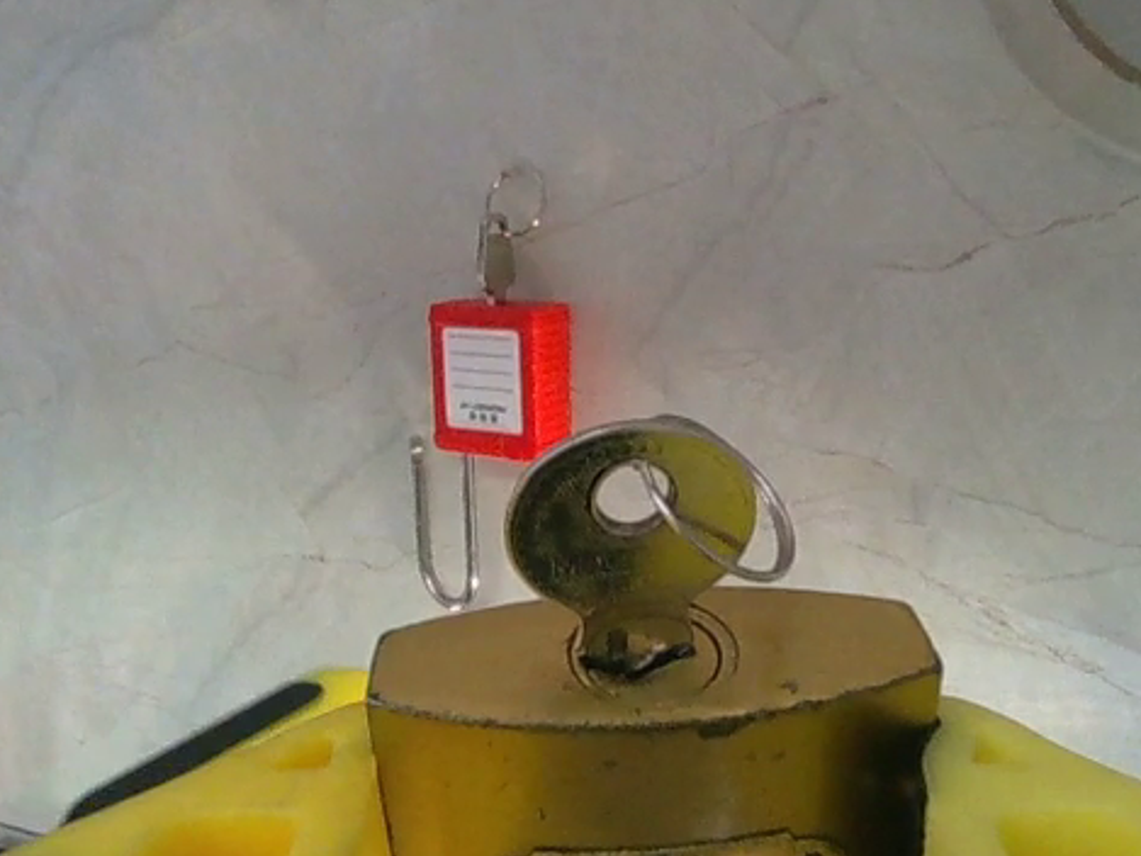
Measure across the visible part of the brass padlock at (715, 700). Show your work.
Physical size ~ 4.8 cm
Endpoints: (371, 700), (937, 700)
Size in pixels = 937 - 371 = 566 px
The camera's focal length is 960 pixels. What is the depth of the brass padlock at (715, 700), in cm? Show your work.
Depth = focal length * physical size / size in pixels = 960 * 4.8 / 566 = 8.1 cm
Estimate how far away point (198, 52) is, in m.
0.341
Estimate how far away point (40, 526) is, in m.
0.431
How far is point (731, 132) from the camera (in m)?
0.256
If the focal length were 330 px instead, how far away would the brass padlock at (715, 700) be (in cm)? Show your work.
Depth = focal length * physical size / size in pixels = 330 * 4.8 / 566 = 2.8 cm
